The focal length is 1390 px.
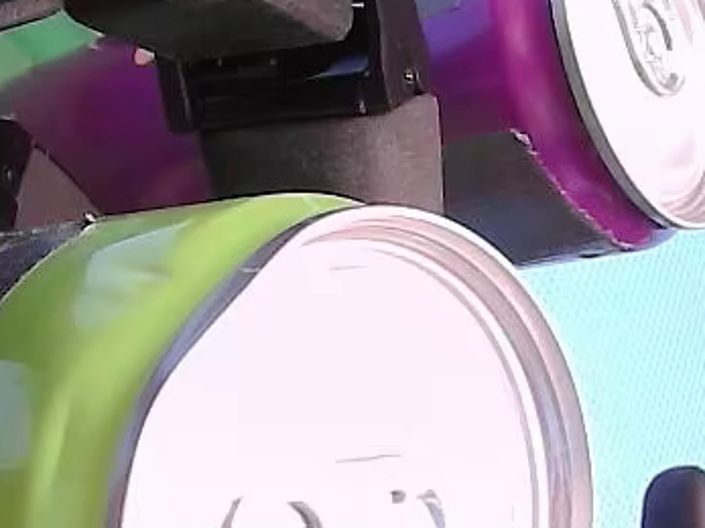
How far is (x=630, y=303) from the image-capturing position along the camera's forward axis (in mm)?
448

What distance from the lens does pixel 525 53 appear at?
17.0cm

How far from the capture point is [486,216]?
18.7cm

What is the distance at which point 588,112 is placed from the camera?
0.556 feet

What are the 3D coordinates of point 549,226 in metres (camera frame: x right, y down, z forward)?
(0.027, -0.005, 0.184)

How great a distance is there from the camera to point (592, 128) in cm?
17.0

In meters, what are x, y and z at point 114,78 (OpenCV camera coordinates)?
(-0.039, -0.031, 0.225)

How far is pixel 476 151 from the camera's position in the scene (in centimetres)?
17.9

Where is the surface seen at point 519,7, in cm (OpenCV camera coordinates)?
(2.1, -3.3, 17.1)

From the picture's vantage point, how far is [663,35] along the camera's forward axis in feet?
0.62

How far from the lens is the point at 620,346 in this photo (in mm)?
439

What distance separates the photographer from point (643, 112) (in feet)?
0.59
